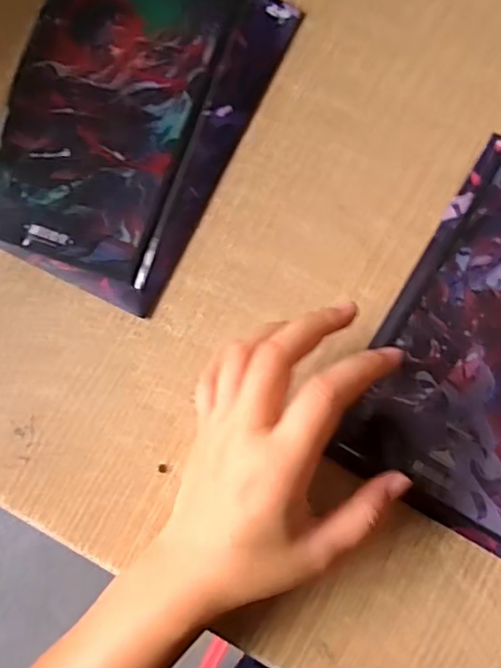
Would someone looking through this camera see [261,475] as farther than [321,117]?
No

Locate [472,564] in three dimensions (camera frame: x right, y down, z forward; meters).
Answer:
(0.109, 0.113, 0.274)

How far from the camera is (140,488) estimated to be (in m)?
0.300

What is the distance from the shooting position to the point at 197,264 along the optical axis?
0.317 meters

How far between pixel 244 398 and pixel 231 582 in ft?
0.259

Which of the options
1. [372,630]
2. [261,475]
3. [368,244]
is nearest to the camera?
[261,475]

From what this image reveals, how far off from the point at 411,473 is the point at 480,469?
0.109ft

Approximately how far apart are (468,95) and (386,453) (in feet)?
0.633

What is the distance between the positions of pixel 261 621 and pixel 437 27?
32.5cm

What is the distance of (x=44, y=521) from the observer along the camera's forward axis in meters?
0.305

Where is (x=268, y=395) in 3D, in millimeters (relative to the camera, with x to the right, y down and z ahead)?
(8, 26, 244)

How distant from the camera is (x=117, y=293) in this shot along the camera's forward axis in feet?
1.036

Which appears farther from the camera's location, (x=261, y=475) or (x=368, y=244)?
(x=368, y=244)

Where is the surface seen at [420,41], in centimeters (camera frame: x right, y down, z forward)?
(9.2, -15.6, 32.7)

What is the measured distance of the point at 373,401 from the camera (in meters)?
0.289

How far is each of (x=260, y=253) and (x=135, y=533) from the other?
0.528ft

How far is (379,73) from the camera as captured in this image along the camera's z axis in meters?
0.326

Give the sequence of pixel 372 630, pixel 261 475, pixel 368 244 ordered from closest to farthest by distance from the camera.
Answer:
1. pixel 261 475
2. pixel 372 630
3. pixel 368 244

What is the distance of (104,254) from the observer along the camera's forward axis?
0.319 m

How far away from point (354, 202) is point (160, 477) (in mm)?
177

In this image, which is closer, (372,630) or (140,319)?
(372,630)

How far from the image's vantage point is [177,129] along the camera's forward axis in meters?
0.325

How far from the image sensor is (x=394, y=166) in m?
0.316
